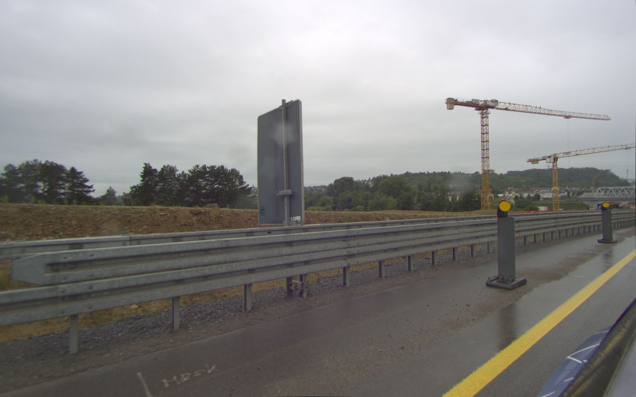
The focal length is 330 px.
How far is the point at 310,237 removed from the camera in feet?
17.1

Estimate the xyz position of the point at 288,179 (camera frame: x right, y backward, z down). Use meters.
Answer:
(-0.43, -5.59, -0.25)

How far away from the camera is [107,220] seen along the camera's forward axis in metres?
9.97

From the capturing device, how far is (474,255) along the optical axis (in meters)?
9.13

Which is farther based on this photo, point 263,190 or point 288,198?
point 263,190

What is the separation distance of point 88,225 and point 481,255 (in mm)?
11431

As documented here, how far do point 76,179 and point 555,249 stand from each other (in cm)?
9491

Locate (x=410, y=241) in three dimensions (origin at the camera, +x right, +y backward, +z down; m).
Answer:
(2.03, -6.90, 0.95)

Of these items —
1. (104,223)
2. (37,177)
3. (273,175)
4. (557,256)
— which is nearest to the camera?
(273,175)

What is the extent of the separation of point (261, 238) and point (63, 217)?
8.46 metres

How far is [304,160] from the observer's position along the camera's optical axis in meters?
5.47

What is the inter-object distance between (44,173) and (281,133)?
9148 cm

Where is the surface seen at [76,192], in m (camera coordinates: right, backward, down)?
(-56.83, -78.67, -0.44)

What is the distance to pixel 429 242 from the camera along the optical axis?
7.46m

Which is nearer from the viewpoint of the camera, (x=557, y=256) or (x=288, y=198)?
(x=288, y=198)

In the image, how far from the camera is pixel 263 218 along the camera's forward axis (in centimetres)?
614

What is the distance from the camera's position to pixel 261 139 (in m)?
6.23

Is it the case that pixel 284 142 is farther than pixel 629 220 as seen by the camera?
No

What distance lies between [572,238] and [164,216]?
52.1 ft

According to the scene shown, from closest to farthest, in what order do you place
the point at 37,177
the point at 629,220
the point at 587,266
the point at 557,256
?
the point at 587,266, the point at 557,256, the point at 629,220, the point at 37,177

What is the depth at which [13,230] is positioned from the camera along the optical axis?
8.67 meters

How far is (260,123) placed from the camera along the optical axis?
629cm

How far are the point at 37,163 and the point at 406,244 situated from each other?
320 feet
